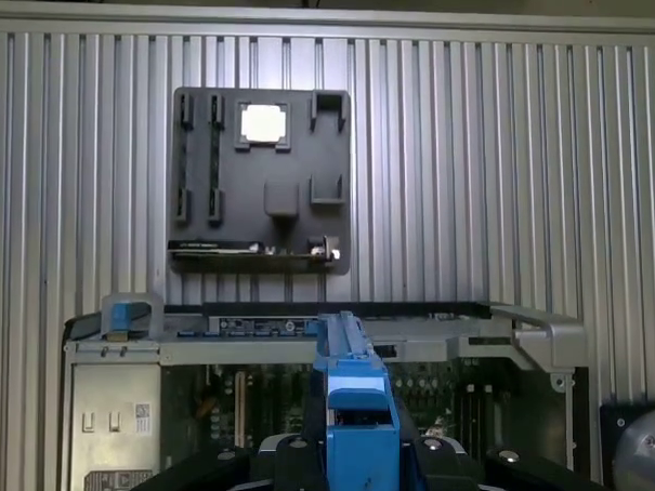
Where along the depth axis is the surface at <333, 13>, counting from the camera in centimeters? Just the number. 51.7
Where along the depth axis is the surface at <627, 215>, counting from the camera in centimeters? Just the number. 53.5
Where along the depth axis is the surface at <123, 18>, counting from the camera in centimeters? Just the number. 49.9
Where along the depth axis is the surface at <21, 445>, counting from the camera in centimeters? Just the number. 47.0
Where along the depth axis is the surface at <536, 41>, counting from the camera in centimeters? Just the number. 53.7
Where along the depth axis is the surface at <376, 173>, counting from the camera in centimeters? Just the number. 51.1
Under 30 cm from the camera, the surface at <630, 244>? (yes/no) No
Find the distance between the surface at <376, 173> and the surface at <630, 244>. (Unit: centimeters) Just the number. 33.3
